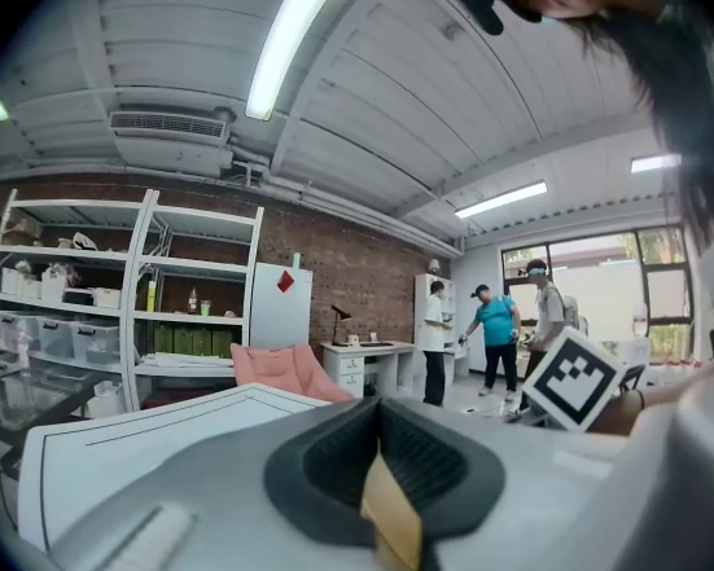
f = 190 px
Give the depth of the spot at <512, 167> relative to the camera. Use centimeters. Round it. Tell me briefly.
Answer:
The camera sees the spot at <512, 167> at a depth of 163 centimeters.
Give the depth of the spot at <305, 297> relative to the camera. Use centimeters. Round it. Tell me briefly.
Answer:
The camera sees the spot at <305, 297> at a depth of 184 centimeters.
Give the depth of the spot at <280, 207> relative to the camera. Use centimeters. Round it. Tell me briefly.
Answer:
The camera sees the spot at <280, 207> at a depth of 246 centimeters.
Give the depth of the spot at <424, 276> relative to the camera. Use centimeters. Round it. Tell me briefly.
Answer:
The camera sees the spot at <424, 276> at a depth of 342 centimeters.
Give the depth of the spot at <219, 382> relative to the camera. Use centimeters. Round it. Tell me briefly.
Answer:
The camera sees the spot at <219, 382> at a depth of 173 centimeters.
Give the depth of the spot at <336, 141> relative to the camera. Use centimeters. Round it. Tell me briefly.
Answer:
The camera sees the spot at <336, 141> at a depth of 192 centimeters.
